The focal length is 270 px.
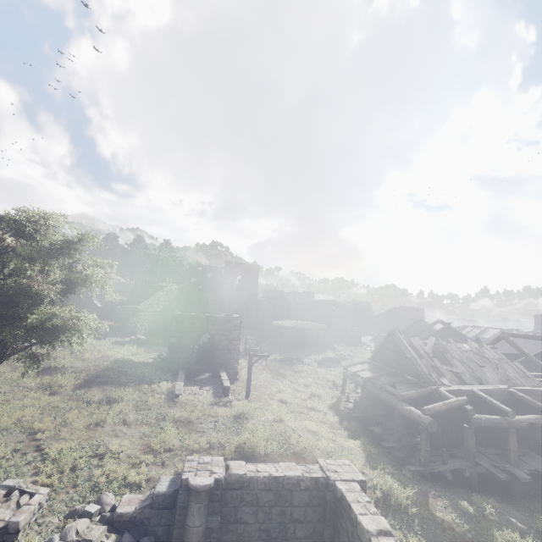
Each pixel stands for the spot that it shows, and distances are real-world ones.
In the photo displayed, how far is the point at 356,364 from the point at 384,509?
569 inches

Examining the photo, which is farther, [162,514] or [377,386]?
[377,386]

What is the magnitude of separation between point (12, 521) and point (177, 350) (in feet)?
50.8

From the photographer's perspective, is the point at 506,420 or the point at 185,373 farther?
the point at 185,373

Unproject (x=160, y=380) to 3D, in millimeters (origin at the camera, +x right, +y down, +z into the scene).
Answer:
(-7545, 7487, 18500)

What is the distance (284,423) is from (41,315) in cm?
1293

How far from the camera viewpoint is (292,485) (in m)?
8.85

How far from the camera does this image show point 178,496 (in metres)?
8.15

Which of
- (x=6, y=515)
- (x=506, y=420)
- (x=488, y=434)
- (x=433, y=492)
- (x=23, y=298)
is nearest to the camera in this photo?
(x=6, y=515)

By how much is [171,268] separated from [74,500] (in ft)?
154

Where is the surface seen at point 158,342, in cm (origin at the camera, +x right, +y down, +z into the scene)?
(-1394, 889, 3366)

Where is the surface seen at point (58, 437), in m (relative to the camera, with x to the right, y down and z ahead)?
(-9.54, 7.48, 12.19)

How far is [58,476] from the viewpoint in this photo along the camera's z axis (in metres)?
9.77

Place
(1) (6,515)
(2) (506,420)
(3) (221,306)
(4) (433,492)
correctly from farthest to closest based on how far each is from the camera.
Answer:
(3) (221,306) → (2) (506,420) → (4) (433,492) → (1) (6,515)

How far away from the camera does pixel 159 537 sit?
811cm

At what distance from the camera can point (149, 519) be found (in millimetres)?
8125

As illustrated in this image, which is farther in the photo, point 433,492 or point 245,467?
point 433,492

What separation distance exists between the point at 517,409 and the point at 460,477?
244 inches

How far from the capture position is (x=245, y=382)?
24.3m

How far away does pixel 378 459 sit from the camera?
1412 centimetres

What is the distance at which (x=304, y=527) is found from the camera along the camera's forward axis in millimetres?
8758

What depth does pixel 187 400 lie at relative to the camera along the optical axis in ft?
54.9

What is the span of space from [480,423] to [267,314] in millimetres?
34322
